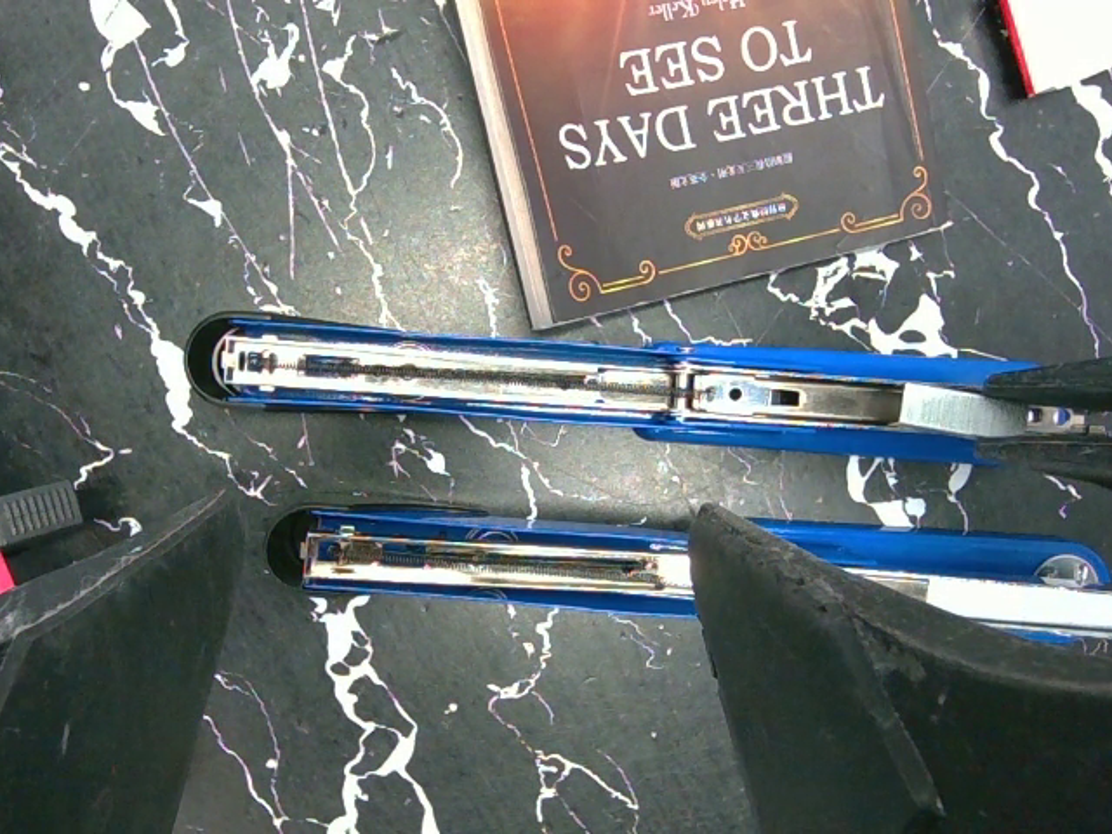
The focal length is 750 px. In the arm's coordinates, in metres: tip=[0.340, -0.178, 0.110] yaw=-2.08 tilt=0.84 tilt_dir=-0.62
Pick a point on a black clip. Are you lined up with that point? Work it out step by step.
Black clip: pixel (11, 518)
Going straight down, the gripper lands at: (429, 467)
Error right in the image ≈ -0.109 m
Error up in the image ≈ -0.008 m
Image right, in the arm's axes = (cos(yaw), sin(yaw)) = (cos(-2.08), sin(-2.08)) = (-0.487, -0.873)
Image up, in the arm's axes = (-sin(yaw), cos(yaw)) = (0.873, -0.487)
Move = error right × image right + error up × image up = -0.109 × (-0.487, -0.873) + (-0.008) × (0.873, -0.487) = (0.046, 0.099) m
Goal = tip + move = (0.340, -0.178) + (0.046, 0.099) = (0.386, -0.079) m
Distance to move = √(0.046² + 0.099²) = 0.109 m
Lined up (within 0.02 m)? 0.109 ≥ 0.02, so no
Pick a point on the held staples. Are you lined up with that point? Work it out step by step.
Held staples: pixel (949, 409)
Going straight down, the gripper lands at: (429, 467)
Error right in the image ≈ 0.148 m
Error up in the image ≈ 0.020 m
Image right, in the arm's axes = (cos(yaw), sin(yaw)) = (cos(-2.08), sin(-2.08)) = (-0.487, -0.873)
Image up, in the arm's axes = (-sin(yaw), cos(yaw)) = (0.873, -0.487)
Move = error right × image right + error up × image up = 0.148 × (-0.487, -0.873) + 0.020 × (0.873, -0.487) = (-0.055, -0.139) m
Goal = tip + move = (0.340, -0.178) + (-0.055, -0.139) = (0.285, -0.317) m
Distance to move = √((-0.055)² + (-0.139)²) = 0.149 m
Lined up (within 0.02 m)? 0.149 ≥ 0.02, so no
